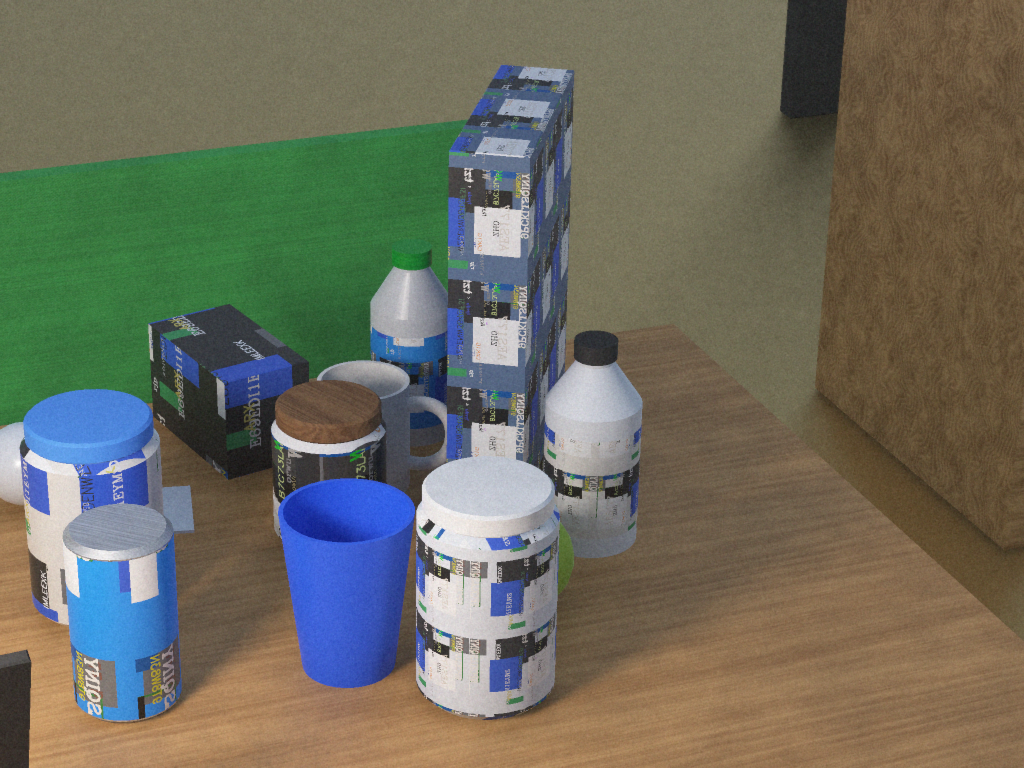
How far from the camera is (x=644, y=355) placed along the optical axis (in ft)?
6.275

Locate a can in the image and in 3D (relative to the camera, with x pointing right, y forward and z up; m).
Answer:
(122, 612), at (-0.232, 1.380, -0.136)

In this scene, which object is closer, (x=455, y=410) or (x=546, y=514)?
(x=546, y=514)

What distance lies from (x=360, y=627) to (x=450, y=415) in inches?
8.13

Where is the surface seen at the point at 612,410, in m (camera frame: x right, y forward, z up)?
(0.068, 1.569, -0.018)

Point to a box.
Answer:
[508, 263]

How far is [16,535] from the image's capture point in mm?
1625

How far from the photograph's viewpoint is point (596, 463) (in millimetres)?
1579

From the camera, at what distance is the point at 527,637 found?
4.615 feet

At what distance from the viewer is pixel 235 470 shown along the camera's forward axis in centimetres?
170.4

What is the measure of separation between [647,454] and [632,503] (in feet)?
0.481

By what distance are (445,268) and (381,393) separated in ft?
1.557

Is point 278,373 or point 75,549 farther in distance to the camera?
point 278,373

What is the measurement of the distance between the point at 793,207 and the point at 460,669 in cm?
317.2

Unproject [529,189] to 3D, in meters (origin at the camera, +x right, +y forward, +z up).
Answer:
(0.011, 1.506, 0.127)

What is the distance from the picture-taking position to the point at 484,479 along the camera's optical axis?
1.408 metres

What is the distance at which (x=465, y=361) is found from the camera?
1567 millimetres

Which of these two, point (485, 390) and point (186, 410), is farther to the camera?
point (186, 410)

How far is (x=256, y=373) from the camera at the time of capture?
1.683 metres
